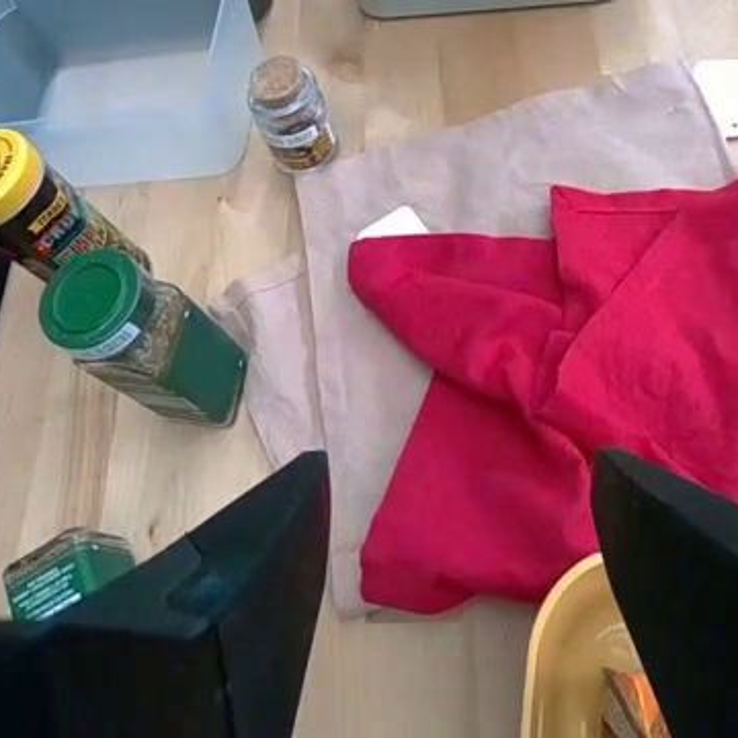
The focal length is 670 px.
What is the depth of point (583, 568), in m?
0.215
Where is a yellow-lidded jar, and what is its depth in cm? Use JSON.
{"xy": [9, 197], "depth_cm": 29.8}
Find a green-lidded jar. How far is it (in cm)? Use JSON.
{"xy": [140, 337], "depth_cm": 26.7}
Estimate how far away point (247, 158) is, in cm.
41.9
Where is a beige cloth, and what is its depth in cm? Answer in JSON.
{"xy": [618, 134], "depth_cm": 36.4}
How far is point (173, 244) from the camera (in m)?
0.405
